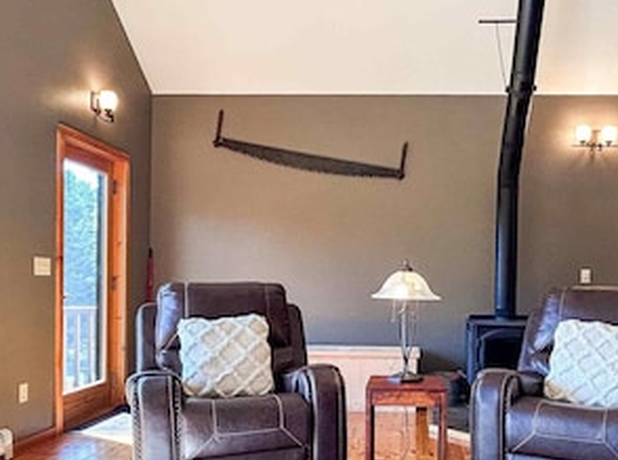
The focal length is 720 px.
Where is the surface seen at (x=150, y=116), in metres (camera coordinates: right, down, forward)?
(-1.40, -0.98, 6.56)

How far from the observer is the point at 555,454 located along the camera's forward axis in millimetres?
3014

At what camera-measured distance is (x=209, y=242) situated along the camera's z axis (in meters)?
6.41

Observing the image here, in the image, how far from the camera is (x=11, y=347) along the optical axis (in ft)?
13.7

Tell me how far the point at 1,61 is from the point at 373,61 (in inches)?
118

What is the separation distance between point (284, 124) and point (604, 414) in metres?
4.15

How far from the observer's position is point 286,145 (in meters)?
6.43

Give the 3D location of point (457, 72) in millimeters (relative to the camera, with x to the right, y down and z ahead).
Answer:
(1241, -1288, 6138)

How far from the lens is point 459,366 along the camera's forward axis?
241 inches

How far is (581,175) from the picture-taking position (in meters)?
6.16

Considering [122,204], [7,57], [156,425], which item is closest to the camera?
[156,425]

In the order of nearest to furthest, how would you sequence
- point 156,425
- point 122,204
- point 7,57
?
point 156,425
point 7,57
point 122,204

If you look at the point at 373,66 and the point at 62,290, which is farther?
the point at 373,66

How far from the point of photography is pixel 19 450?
4151 mm

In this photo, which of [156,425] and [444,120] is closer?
[156,425]

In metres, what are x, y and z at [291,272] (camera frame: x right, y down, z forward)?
(-0.15, 0.38, 6.30)

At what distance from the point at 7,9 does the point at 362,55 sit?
2.81m

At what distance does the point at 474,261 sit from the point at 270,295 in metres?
2.81

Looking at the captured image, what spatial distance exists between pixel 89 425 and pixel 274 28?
11.0 feet

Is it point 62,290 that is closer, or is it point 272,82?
point 62,290

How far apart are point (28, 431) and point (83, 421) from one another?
2.63ft

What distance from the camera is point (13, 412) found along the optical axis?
4.16 metres

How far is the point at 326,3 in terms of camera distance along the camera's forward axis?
5683 mm
